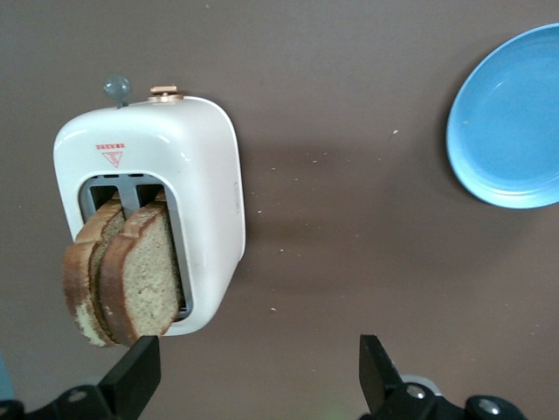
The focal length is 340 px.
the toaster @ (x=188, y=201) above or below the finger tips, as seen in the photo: above
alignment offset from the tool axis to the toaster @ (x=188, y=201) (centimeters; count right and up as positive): [-7.0, +6.1]
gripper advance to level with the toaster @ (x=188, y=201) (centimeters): 12.8
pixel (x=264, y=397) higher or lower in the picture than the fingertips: lower
